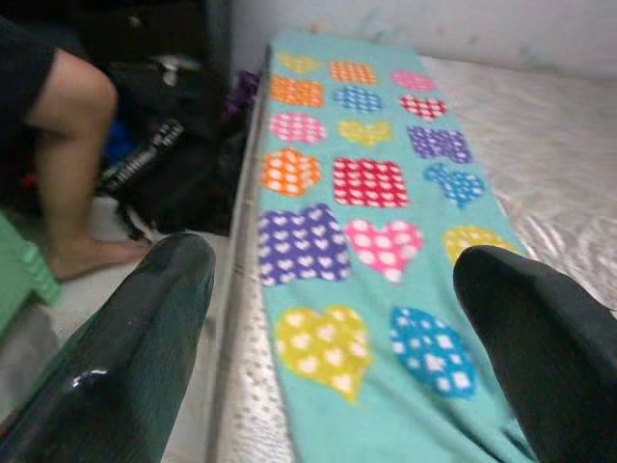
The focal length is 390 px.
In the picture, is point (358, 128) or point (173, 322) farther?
point (358, 128)

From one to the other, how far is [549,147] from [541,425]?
3.503 ft

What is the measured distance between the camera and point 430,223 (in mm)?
660

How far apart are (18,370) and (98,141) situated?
50.0 centimetres

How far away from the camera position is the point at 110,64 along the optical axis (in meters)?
0.968

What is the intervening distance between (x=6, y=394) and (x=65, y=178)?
0.442m

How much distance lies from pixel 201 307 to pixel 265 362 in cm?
38.0

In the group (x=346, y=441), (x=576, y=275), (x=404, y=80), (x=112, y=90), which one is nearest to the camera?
(x=346, y=441)

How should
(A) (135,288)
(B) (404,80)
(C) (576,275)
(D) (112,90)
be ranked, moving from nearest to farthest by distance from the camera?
1. (A) (135,288)
2. (C) (576,275)
3. (D) (112,90)
4. (B) (404,80)

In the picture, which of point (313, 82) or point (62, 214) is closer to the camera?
point (62, 214)

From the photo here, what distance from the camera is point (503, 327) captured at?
0.084 m

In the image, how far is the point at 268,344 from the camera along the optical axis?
46.3cm

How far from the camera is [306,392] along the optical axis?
0.418 metres

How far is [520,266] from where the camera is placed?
82 mm

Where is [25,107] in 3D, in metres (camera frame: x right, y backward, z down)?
(-0.491, -0.666, -0.208)

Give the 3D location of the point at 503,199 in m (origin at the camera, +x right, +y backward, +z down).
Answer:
(0.376, -0.766, -0.059)

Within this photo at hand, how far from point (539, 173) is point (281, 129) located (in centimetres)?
57.1

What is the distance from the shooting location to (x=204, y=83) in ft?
3.348

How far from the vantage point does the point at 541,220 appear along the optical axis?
2.408 feet

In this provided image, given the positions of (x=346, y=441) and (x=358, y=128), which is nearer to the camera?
(x=346, y=441)

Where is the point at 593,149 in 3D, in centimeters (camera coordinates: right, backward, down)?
(71.1, -98.4, -20.3)

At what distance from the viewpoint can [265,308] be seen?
19.35 inches

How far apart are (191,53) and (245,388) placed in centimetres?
84.4
